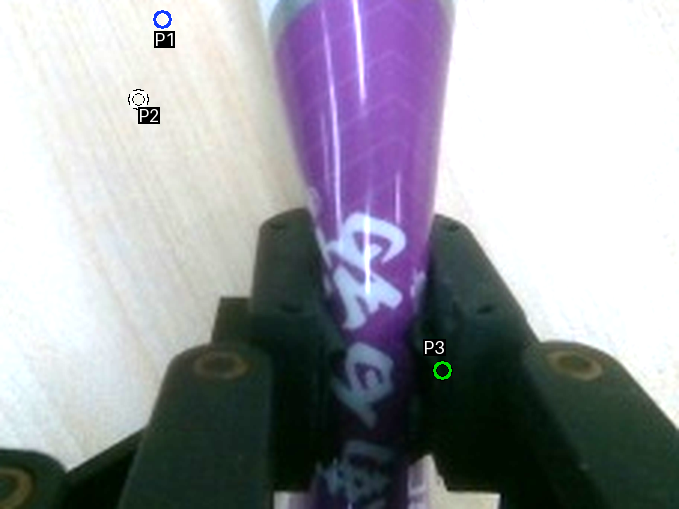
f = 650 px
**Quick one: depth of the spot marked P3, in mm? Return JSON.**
{"result_mm": 78}

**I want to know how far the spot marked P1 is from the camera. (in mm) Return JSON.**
{"result_mm": 104}

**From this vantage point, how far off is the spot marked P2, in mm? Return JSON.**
{"result_mm": 107}

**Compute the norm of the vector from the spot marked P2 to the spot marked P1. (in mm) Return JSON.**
{"result_mm": 14}

